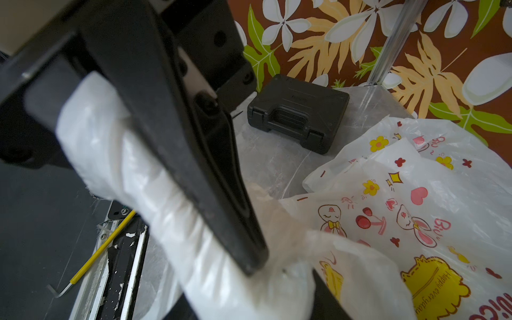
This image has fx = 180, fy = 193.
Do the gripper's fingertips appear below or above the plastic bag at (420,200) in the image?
In the image, the gripper's fingertips are below the plastic bag at (420,200).
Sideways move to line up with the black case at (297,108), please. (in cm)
Just about 10.6 centimetres right.
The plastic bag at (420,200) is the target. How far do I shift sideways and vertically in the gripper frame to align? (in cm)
Shift 27.9 centimetres right and 10.6 centimetres down.
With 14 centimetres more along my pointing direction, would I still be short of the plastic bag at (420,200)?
Yes.
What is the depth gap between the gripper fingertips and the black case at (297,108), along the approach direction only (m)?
About 0.407 metres, forward only.
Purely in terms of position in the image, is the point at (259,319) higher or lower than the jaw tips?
In the image, the point at (259,319) appears lower than the jaw tips.
